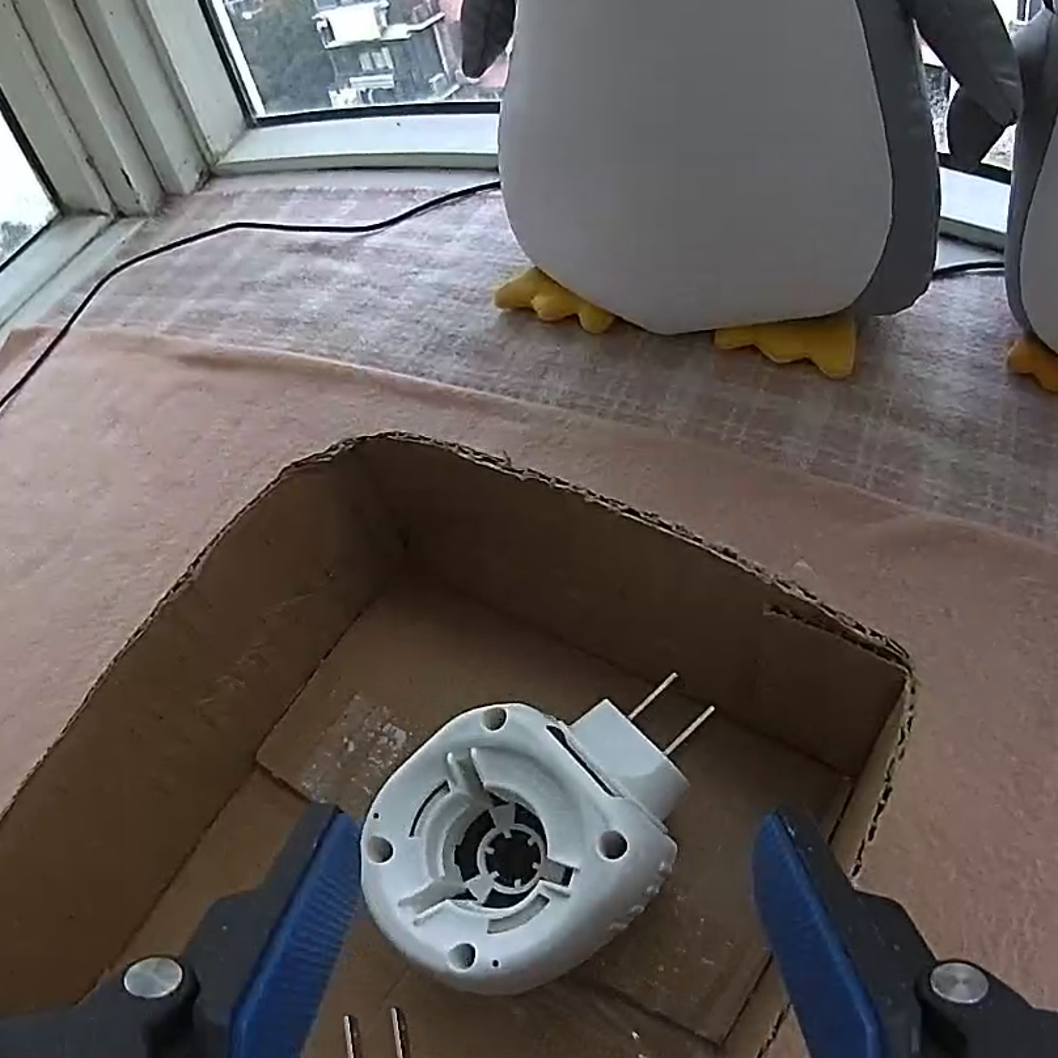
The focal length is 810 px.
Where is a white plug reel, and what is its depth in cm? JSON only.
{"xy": [517, 839], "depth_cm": 16.3}
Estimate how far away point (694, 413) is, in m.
0.286
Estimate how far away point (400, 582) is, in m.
0.257
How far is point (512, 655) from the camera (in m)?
0.237
